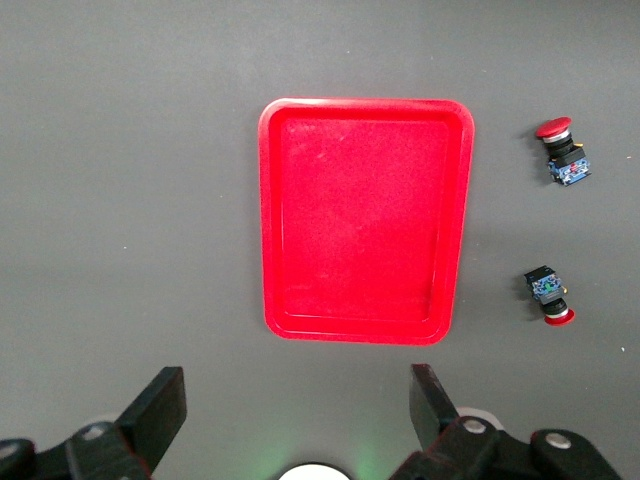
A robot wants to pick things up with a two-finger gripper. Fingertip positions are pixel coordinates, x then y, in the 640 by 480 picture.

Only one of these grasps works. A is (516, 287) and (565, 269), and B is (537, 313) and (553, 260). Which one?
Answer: A

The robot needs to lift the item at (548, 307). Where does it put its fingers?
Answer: [[528, 304], [572, 284]]

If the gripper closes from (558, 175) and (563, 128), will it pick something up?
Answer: No

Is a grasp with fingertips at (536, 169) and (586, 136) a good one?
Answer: Yes

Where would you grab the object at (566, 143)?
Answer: [[539, 164], [583, 140]]

